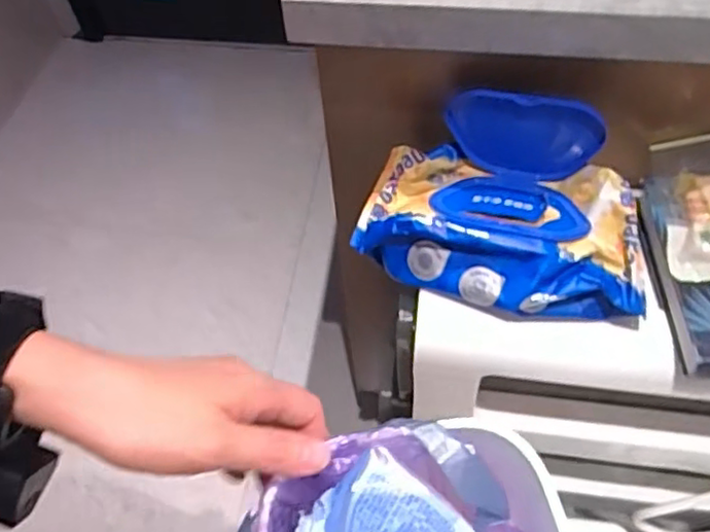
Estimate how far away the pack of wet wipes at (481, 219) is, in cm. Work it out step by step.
Edge pixels: (350, 237), (639, 237)
Real size ≈ 20.4 cm
Apparent size = 639 - 350 = 289 px
Focal length ≈ 650 px
Distance from the camera = focal length × real size / apparent size = 650 × 20.4 / 289 = 45.9 cm
